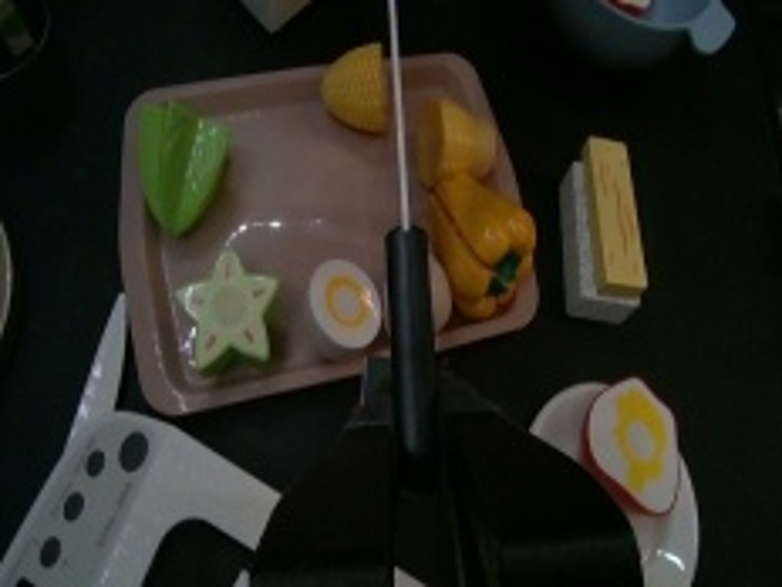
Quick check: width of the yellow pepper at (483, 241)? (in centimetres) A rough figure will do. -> Maybe 5 centimetres.
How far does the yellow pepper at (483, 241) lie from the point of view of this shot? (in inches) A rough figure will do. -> 10 inches or so.
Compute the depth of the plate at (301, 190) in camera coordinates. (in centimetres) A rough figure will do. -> It's 28 centimetres away.
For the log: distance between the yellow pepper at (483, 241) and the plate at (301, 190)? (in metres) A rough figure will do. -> Close to 0.10 metres.
